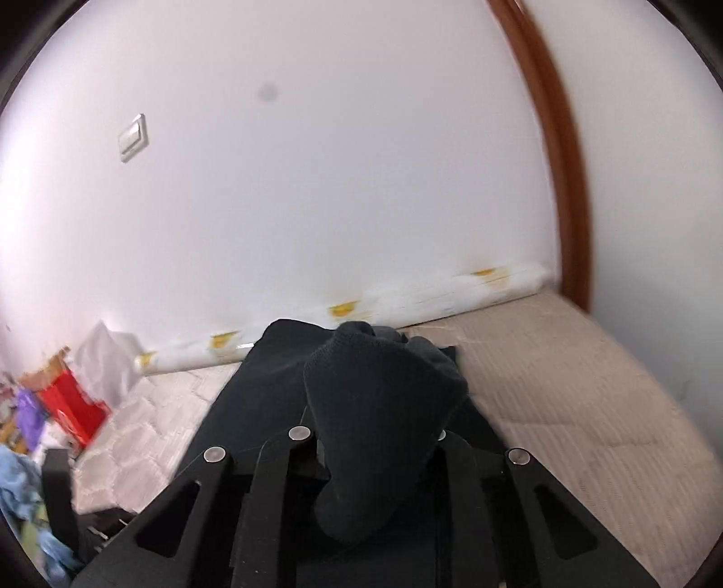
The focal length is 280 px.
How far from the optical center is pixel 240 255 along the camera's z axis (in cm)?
44.9

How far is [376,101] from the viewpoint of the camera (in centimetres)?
34.2

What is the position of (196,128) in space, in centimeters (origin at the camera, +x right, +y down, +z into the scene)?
(-29.6, -30.7, 34.0)

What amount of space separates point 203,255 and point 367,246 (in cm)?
29.8

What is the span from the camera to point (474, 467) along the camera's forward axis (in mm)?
63

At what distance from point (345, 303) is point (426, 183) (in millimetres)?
241

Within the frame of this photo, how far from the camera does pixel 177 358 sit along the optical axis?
473mm

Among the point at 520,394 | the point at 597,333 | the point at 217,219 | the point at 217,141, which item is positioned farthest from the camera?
the point at 217,219

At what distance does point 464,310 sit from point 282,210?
332mm

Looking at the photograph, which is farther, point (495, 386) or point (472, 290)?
point (472, 290)

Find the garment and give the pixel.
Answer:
[383, 407]

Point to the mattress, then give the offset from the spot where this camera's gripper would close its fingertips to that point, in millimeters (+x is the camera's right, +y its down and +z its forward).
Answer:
[565,362], offset (235, 29, 147)

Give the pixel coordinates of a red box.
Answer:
(68, 407)

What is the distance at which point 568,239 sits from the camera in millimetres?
413

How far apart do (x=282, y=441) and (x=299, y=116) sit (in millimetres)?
438

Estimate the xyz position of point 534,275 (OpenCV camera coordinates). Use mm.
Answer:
(282, -56, 422)

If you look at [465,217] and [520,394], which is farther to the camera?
[465,217]

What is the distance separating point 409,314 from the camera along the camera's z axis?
438mm

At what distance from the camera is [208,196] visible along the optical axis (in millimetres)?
397

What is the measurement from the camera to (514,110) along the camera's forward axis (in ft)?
1.099
